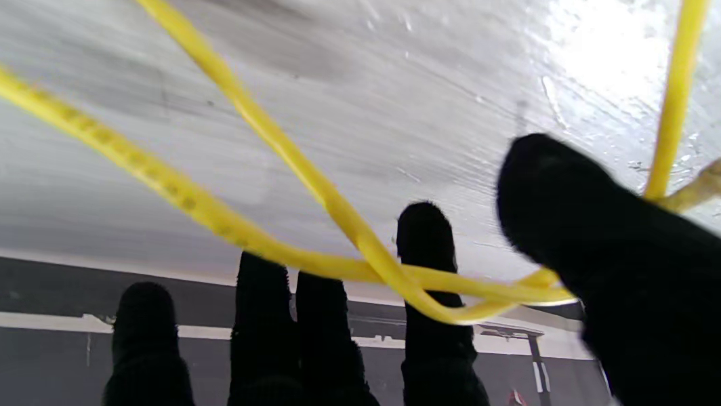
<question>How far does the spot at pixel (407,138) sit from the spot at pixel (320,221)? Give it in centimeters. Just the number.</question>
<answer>11.9</answer>
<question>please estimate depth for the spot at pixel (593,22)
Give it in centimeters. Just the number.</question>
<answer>9.7</answer>
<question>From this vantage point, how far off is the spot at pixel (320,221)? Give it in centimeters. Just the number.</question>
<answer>25.4</answer>
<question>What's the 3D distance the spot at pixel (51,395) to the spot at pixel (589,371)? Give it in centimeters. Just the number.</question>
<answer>101.8</answer>
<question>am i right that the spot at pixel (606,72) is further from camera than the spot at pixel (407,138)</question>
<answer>No.</answer>
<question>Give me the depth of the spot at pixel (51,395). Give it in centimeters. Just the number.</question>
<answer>34.0</answer>
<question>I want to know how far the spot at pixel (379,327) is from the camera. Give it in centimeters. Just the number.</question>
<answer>54.8</answer>
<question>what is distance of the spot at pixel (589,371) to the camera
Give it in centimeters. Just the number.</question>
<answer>87.2</answer>
